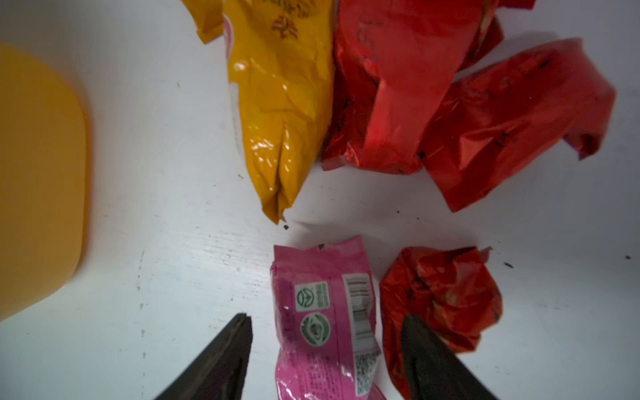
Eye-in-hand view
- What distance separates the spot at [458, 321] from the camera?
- 0.108 meters
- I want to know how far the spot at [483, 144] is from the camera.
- 0.103 meters
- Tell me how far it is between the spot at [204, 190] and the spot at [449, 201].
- 0.144 meters
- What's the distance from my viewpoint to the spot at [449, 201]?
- 0.120 meters
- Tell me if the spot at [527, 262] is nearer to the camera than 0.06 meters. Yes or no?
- no
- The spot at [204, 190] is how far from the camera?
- 0.141 meters
